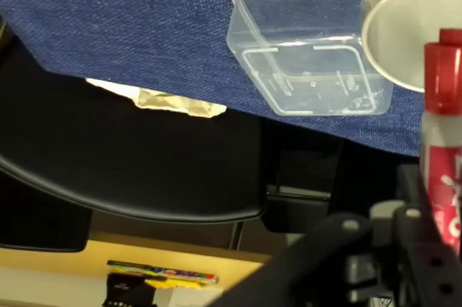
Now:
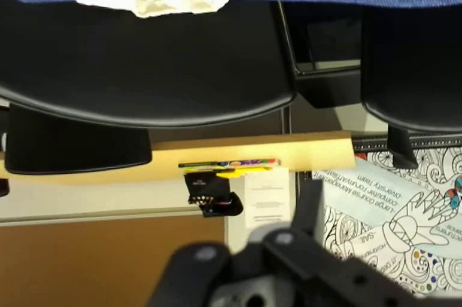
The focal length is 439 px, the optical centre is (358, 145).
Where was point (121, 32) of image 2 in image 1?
[116, 118]
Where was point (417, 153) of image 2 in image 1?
hidden
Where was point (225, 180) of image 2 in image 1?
[151, 289]
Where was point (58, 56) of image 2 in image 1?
[46, 124]
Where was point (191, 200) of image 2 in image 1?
[105, 305]
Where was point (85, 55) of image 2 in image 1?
[72, 129]
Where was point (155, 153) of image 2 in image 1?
[90, 242]
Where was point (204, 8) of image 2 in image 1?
[200, 112]
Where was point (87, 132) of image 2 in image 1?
[27, 205]
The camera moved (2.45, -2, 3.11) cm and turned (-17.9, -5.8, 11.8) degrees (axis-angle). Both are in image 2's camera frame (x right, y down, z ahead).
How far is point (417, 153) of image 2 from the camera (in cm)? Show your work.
Same point in image 1: hidden, so can't triangulate
Estimated depth ≈ 263.2 cm
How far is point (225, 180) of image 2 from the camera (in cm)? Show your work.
Same point in image 1: (151, 289)
Lens distortion: small
Without the rotation = (151, 289) rotated by (17.9, 5.8, -11.8) degrees = (230, 176)
Shift in x = 230 − 225 = 5 px, too small to triangulate
Estimated depth ≈ 232.3 cm
